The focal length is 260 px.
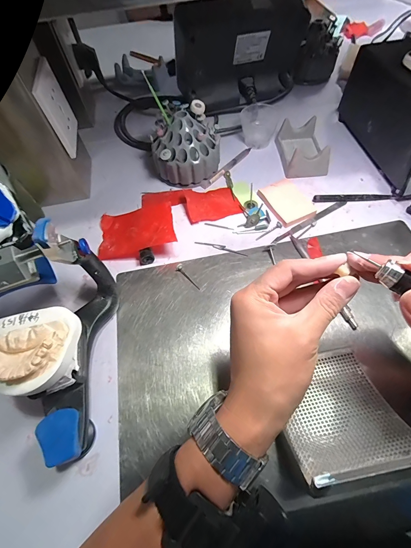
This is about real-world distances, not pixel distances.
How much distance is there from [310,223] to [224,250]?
5.03 inches

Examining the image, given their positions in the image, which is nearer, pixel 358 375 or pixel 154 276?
pixel 358 375

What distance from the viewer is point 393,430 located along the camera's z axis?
0.212 metres

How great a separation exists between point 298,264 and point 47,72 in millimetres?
402

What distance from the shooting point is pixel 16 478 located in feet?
0.779

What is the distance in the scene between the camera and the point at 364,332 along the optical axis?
0.287 metres

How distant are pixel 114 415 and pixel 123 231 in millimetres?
227

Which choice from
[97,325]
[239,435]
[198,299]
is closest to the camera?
[239,435]

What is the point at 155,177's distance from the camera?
43.7cm

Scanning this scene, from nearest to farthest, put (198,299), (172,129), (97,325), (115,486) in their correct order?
(115,486) < (97,325) < (198,299) < (172,129)

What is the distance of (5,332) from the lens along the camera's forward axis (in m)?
0.226

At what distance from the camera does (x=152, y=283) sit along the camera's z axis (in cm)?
33.6

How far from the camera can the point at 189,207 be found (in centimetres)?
38.4

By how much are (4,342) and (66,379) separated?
0.060m

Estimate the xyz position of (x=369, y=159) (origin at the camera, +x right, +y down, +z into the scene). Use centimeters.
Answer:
(26.9, -18.8, 43.5)

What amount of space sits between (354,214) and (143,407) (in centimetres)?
36.9

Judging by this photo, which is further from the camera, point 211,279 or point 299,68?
point 299,68

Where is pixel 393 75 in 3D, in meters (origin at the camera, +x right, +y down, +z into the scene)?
(0.266, -0.281, 0.374)

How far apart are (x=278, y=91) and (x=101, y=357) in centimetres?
58.3

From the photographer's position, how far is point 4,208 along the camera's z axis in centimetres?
22.4

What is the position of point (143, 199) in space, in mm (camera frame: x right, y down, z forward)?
(-96, -116, 412)

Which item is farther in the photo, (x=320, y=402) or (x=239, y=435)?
(x=320, y=402)

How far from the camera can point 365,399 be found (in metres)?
0.240
